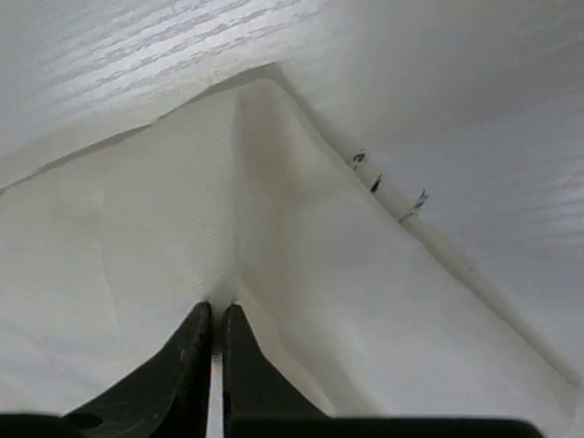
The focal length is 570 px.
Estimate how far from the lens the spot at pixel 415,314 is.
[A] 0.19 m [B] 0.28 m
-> A
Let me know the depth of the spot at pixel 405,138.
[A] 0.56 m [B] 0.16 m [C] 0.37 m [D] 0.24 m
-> B
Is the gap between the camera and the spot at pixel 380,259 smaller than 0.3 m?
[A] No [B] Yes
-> B
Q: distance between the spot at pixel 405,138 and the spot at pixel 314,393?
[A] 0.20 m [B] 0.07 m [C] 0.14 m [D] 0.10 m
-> D
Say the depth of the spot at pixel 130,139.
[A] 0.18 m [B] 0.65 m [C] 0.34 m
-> A
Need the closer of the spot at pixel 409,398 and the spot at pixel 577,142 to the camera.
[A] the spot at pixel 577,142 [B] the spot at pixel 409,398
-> A
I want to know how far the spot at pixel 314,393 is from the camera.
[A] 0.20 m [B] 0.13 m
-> A
